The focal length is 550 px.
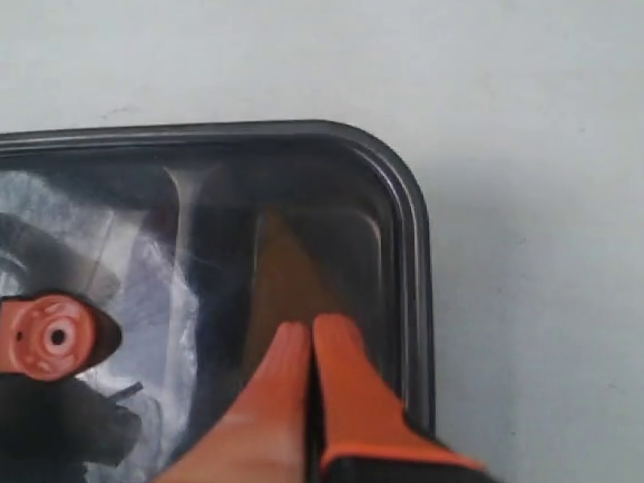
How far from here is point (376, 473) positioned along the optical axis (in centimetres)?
6.6

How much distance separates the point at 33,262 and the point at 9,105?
125mm

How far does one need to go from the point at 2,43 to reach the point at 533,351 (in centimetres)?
30.9

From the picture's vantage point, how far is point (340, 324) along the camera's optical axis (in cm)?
11.6

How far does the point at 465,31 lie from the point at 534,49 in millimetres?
32

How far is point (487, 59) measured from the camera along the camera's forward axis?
0.25 meters

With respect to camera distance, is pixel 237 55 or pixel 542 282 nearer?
pixel 542 282

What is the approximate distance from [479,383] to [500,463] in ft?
0.10

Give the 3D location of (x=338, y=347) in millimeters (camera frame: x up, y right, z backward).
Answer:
(-20, 3, -103)

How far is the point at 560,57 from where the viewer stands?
24.8cm

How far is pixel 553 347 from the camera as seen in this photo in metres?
0.23

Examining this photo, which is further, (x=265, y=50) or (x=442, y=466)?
(x=265, y=50)

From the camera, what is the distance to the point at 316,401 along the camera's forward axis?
0.10 meters

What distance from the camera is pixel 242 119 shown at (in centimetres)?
26.7

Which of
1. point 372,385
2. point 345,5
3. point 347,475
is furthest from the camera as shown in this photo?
point 345,5

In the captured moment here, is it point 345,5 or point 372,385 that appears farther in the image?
point 345,5

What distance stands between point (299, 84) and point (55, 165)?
11.7cm

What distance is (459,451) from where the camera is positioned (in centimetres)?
22.8

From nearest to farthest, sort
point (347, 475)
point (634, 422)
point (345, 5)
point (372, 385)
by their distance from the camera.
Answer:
point (347, 475) < point (372, 385) < point (634, 422) < point (345, 5)

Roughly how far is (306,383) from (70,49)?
26.6cm

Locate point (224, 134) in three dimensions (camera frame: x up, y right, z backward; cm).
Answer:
(3.9, -3.5, -19.7)

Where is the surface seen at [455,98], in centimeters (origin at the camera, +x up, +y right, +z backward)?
(6.6, 6.1, -25.3)

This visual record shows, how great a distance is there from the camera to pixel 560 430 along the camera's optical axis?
8.85 inches
